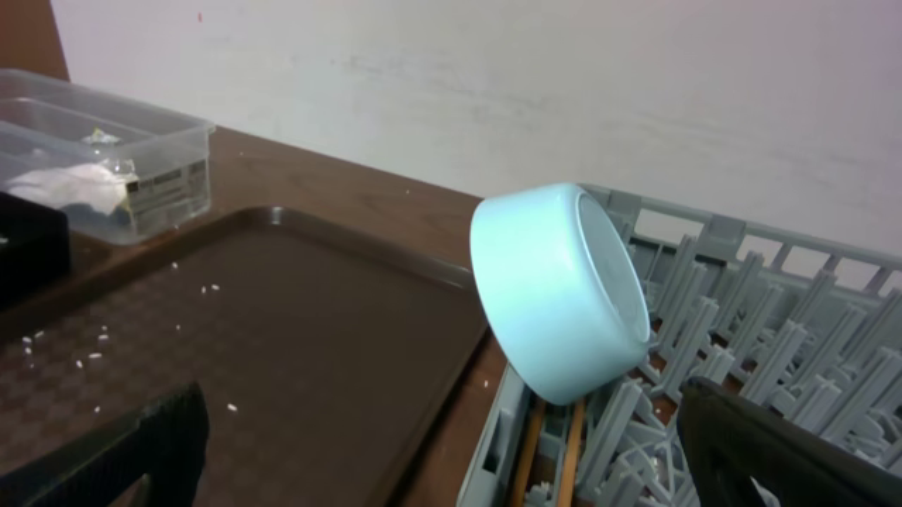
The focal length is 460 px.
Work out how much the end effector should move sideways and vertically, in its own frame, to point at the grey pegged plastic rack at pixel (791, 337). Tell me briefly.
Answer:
It's 21.9 centimeters right and 9.9 centimeters down.
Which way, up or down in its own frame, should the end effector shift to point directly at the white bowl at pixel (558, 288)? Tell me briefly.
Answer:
Move down.
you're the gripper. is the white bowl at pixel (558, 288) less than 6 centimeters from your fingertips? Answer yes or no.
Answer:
no
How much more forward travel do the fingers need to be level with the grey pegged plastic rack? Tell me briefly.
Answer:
Roughly 17.0 centimeters.
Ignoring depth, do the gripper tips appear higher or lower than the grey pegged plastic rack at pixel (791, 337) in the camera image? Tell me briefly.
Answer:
The gripper tips are lower in the camera image.
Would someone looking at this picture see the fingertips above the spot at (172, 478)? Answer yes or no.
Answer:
Yes.
